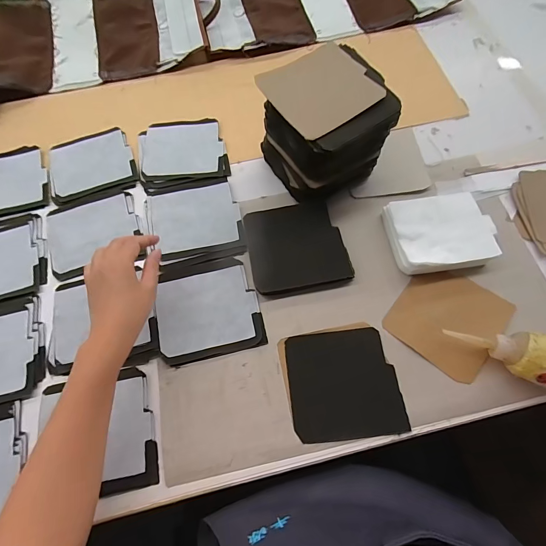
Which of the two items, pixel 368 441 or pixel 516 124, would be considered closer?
pixel 368 441

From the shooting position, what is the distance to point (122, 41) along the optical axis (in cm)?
65.8

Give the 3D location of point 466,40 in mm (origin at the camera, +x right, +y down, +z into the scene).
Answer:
(373, -448, 630)

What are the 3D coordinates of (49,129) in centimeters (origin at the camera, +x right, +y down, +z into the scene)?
(-39.9, -25.7, 58.4)

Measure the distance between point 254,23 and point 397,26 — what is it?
28.4cm

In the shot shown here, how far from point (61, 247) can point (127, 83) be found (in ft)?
1.138

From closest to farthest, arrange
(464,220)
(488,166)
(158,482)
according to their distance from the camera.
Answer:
(158,482) → (464,220) → (488,166)

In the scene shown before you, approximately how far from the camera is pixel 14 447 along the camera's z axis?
39.1cm

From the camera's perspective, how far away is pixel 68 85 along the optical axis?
0.625 meters

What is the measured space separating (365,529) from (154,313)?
1.109 ft

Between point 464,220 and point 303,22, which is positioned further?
point 303,22

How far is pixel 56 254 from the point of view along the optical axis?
0.495 meters

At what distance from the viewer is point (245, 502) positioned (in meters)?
0.363

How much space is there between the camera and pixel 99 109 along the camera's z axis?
0.598 m

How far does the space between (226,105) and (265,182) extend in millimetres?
205

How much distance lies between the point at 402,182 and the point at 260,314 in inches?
11.89

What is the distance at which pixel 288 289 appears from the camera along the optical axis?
46.4 centimetres

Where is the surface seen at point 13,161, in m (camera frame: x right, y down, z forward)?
(-0.444, -0.191, 0.559)

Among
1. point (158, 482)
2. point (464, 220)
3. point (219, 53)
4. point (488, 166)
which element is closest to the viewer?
point (158, 482)

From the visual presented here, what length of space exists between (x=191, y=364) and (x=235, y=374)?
0.198 feet

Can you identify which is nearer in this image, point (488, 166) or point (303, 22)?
point (488, 166)

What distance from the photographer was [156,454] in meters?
0.387

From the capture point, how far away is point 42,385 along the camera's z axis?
0.424m
